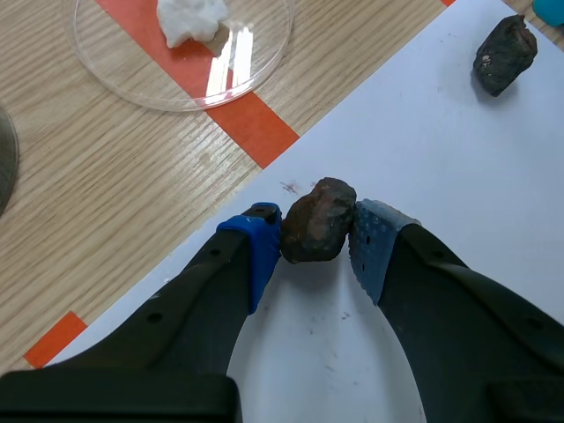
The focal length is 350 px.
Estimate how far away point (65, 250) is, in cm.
12.0
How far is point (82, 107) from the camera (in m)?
0.13
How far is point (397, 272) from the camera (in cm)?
10.4
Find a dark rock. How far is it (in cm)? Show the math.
Location: (315, 225)
Edges: (301, 260), (334, 179)
Size in pixels = √((334 - 301)² + (260 - 179)²) = 87 px
Actual size ≈ 3.0 cm
Distance = focal length · actual size / size in pixels = 350 · 3.0 / 87 = 12.1 cm
